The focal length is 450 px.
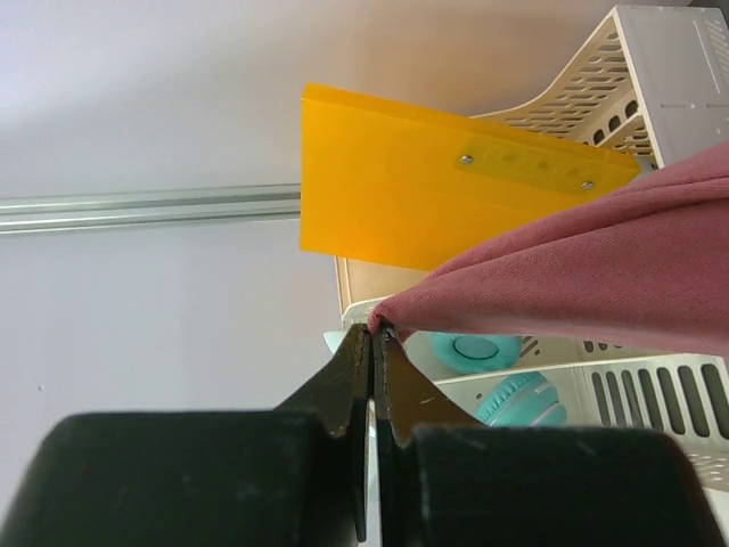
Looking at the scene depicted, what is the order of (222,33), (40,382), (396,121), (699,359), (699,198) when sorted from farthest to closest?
(40,382), (699,359), (222,33), (396,121), (699,198)

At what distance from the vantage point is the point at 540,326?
0.129m

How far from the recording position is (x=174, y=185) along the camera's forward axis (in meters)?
0.484

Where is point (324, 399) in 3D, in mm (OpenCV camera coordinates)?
(-9, 23, 84)

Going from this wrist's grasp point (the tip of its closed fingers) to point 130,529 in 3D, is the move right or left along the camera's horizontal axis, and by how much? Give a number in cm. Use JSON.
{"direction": "left", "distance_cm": 1.7}

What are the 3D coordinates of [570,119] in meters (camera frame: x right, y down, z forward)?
(0.199, -0.154, 0.440)

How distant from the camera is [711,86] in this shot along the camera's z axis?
0.989 ft

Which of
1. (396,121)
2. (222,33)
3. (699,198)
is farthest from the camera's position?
(222,33)

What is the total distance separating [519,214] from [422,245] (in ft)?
0.352

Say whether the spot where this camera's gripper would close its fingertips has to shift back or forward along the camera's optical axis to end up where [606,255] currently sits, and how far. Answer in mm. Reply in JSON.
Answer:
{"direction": "back", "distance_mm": 23}

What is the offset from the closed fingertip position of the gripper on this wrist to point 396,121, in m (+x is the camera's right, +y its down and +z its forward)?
(0.016, -0.114, 0.128)

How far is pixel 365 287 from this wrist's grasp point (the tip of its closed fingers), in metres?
0.339

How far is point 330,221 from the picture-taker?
0.411 meters

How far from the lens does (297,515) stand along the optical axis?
3.3 centimetres

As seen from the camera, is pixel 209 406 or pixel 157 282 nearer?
pixel 209 406

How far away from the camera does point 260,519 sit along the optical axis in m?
0.030

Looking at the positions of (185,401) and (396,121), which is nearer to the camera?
(396,121)

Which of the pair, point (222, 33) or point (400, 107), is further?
point (222, 33)

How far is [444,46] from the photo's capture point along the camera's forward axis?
1.162 ft

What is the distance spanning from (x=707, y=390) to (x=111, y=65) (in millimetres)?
530

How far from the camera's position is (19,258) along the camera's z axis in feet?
1.550

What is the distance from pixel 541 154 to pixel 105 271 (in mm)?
449

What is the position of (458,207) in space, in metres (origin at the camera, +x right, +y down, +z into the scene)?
(0.069, -0.052, 0.351)

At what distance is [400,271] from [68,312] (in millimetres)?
353

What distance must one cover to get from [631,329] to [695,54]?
0.290 metres

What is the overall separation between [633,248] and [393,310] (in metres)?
0.071

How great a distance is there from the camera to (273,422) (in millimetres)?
34
